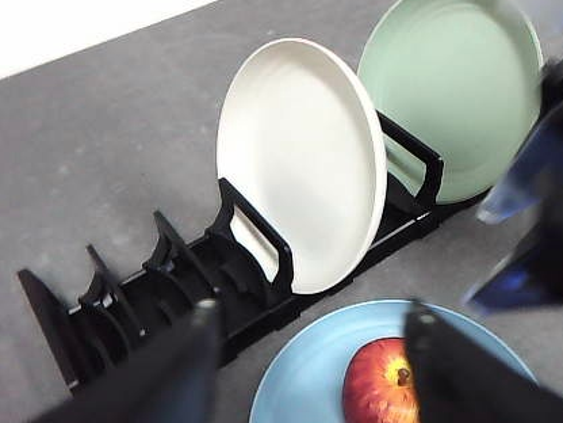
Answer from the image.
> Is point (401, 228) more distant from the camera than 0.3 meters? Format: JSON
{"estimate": true}
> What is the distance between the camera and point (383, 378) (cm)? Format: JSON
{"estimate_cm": 38.3}
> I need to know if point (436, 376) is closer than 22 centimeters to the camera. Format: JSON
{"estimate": true}
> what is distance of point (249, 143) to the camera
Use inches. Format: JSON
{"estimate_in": 21.4}
